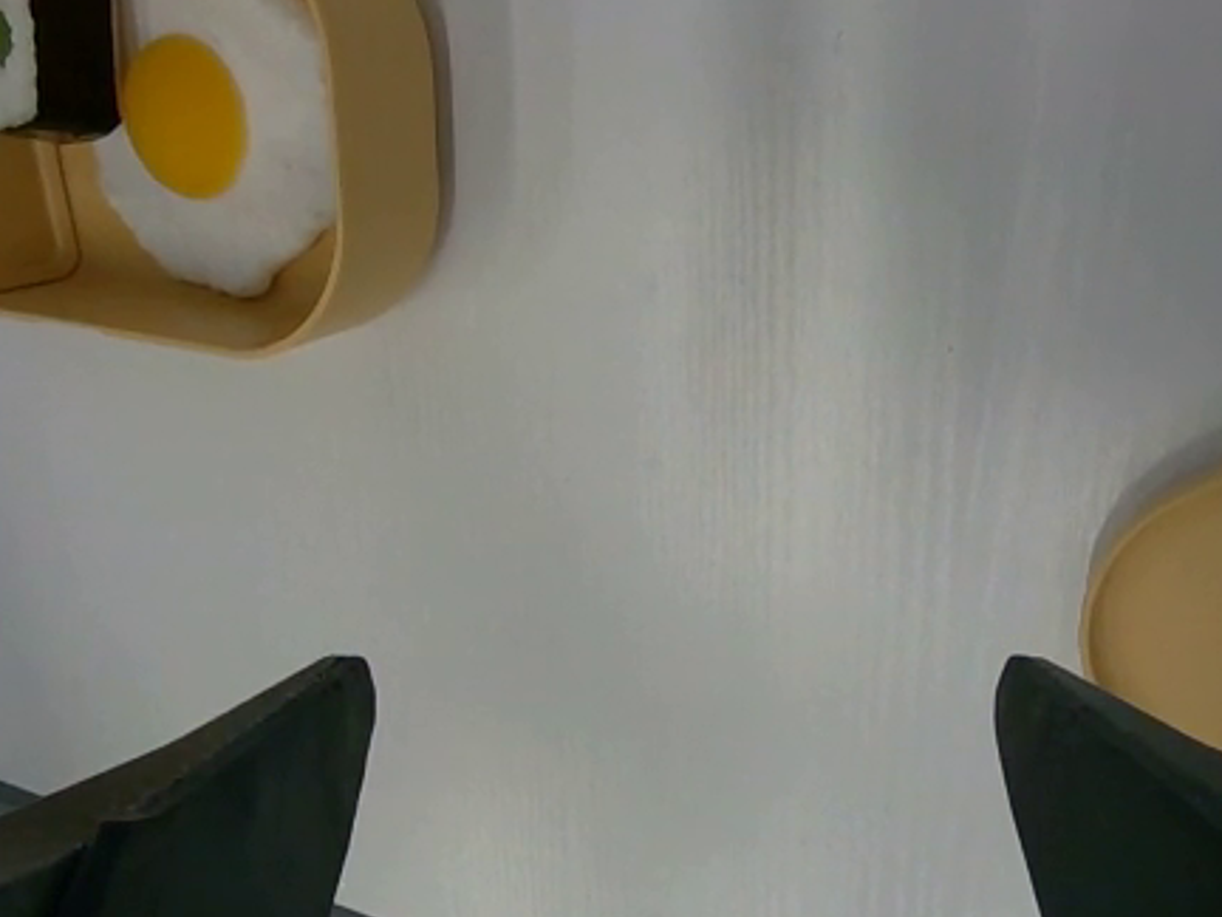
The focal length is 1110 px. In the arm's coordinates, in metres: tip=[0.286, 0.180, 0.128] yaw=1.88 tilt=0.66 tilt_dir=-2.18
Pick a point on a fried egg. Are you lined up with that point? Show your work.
Fried egg: at (219, 159)
Where the gripper would land if it went straight down: (907, 451)
Offset right in the image ≈ -0.178 m
Offset up in the image ≈ 0.061 m
Image right, in the arm's axes = (cos(yaw), sin(yaw)) = (cos(1.88), sin(1.88)) = (-0.304, 0.953)
Image up, in the arm's axes = (-sin(yaw), cos(yaw)) = (-0.953, -0.304)
Move = offset right * image right + offset up * image up = -0.178 * (-0.304, 0.953) + 0.061 * (-0.953, -0.304) = (-0.004, -0.188) m
New position = tip + move = (0.286, 0.180) + (-0.004, -0.188) = (0.282, -0.008) m
Distance to move = sqrt((-0.004)^2 + (-0.188)^2) = 0.188 m
Lined up (within 0.02 m)? 0.188 >= 0.02, so no
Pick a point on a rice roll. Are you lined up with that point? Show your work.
Rice roll: at (38, 18)
Where the gripper would land if it went straight down: (907, 451)
Offset right in the image ≈ -0.207 m
Offset up in the image ≈ 0.094 m
Image right, in the arm's axes = (cos(yaw), sin(yaw)) = (cos(1.88), sin(1.88)) = (-0.304, 0.953)
Image up, in the arm's axes = (-sin(yaw), cos(yaw)) = (-0.953, -0.304)
Move = offset right * image right + offset up * image up = -0.207 * (-0.304, 0.953) + 0.094 * (-0.953, -0.304) = (-0.027, -0.226) m
New position = tip + move = (0.286, 0.180) + (-0.027, -0.226) = (0.259, -0.046) m
Distance to move = sqrt((-0.027)^2 + (-0.226)^2) = 0.228 m
Lined up (within 0.02 m)? 0.228 >= 0.02, so no
